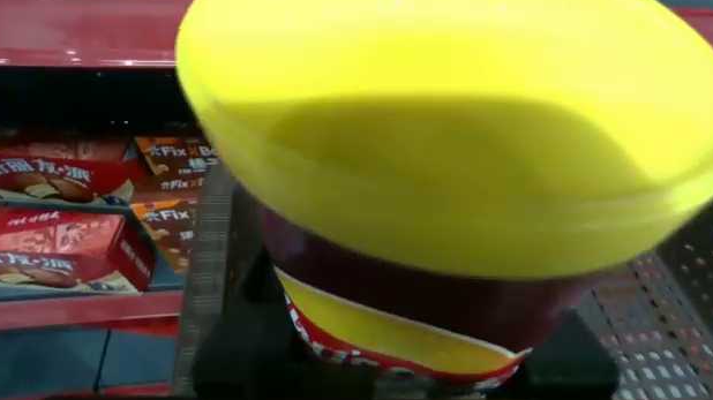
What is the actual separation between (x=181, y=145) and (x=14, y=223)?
0.192 meters

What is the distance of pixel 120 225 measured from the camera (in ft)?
1.394

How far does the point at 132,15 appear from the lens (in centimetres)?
21.1

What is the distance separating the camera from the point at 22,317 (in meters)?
0.479

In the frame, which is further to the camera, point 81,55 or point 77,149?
point 77,149

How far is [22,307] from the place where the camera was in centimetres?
47.4

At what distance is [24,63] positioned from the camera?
21.2cm

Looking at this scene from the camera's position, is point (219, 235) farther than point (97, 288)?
No

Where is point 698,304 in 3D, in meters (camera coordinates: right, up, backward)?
(0.241, -0.074, -0.266)

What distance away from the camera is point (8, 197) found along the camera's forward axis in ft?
1.656

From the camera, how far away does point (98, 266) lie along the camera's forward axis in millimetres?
424

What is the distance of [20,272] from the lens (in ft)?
1.423

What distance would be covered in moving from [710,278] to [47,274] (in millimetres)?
628

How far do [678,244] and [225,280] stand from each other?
32.6cm

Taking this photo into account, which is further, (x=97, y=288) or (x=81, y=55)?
(x=97, y=288)

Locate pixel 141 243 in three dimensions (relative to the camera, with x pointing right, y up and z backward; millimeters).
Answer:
(-261, -53, -460)

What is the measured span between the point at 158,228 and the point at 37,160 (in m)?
0.191
